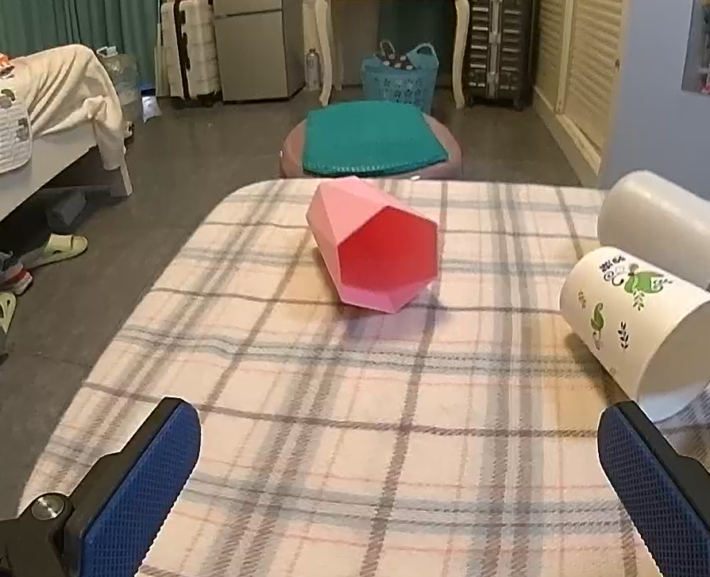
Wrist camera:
Prompt: Relative to the camera, is the pink faceted plastic cup at <376, 250> nearer than pixel <237, 54>?
Response: Yes

Prompt: Let me know the depth of pixel <428, 463>.
Response: 208 mm

Prompt: How far is pixel <28, 336> from where the picture was taken?
Response: 1061 mm

